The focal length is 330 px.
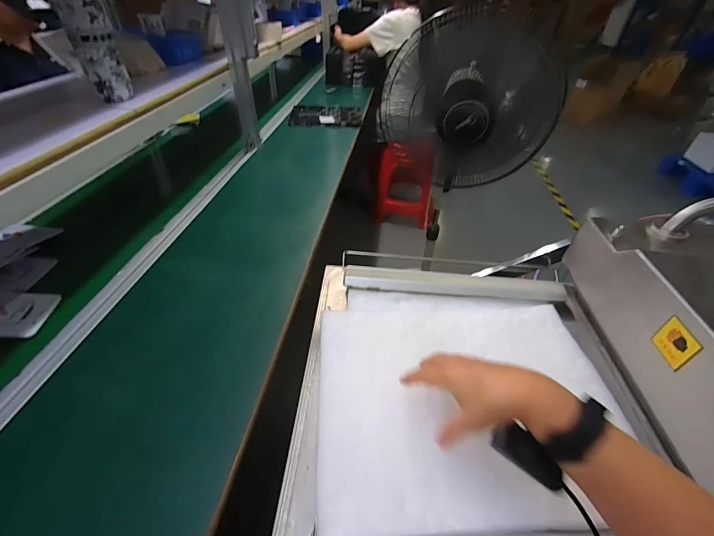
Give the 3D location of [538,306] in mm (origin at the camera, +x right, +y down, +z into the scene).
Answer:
(317, 67, 579)

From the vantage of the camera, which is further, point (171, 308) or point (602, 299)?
point (171, 308)

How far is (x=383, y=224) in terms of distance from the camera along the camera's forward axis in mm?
1897

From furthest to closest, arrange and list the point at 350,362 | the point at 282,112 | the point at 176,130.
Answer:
the point at 282,112 → the point at 176,130 → the point at 350,362

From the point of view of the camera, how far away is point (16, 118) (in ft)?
2.063

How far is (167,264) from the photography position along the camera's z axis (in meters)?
0.657

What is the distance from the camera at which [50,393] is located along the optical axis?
455 mm

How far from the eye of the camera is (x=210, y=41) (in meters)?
0.922

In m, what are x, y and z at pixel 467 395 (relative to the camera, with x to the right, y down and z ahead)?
(0.112, 0.129, 0.335)

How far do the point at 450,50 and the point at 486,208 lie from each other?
825 mm

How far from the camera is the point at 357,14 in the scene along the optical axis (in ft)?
7.114

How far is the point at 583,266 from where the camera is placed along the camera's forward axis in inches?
22.36

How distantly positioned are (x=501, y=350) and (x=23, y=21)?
1608mm

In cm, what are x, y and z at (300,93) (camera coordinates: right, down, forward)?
(-24.6, -76.2, 145.5)

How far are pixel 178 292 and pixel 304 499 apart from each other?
0.462m

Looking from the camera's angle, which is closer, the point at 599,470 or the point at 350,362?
the point at 599,470

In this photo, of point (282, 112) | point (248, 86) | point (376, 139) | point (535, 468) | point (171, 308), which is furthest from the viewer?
point (376, 139)

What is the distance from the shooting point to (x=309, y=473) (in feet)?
1.331

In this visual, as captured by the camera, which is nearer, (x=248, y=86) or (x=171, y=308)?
(x=171, y=308)

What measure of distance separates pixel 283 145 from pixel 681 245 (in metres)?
1.013

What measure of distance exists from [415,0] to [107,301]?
1641mm

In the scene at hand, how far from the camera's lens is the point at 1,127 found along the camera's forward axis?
23.27 inches

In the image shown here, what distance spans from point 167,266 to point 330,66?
1.368m
